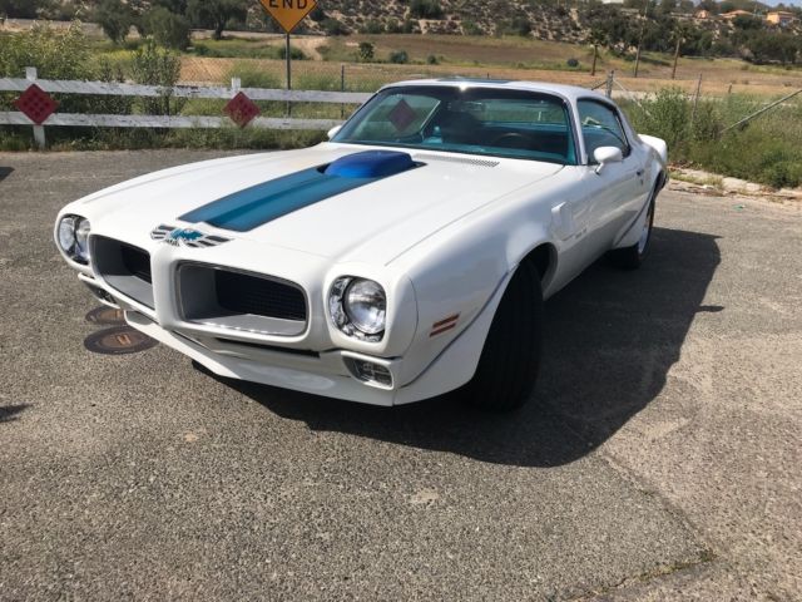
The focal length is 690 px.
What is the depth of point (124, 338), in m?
3.650
